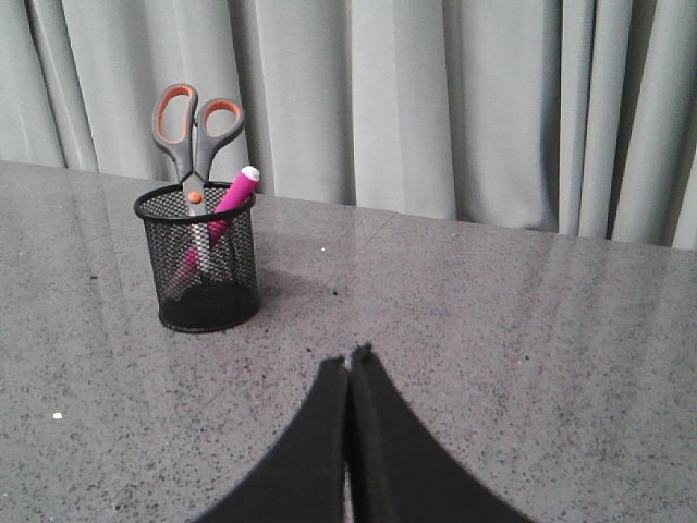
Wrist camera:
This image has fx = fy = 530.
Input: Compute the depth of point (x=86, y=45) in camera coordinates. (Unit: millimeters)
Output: Roughly 730mm.
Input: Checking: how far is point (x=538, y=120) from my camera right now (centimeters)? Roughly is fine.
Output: 60cm from the camera.
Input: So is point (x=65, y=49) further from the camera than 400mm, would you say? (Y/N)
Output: Y.
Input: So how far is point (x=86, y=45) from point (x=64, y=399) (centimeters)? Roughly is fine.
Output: Around 57cm, point to point.
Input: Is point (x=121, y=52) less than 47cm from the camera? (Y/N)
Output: N.
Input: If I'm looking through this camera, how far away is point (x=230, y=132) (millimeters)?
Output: About 472mm.
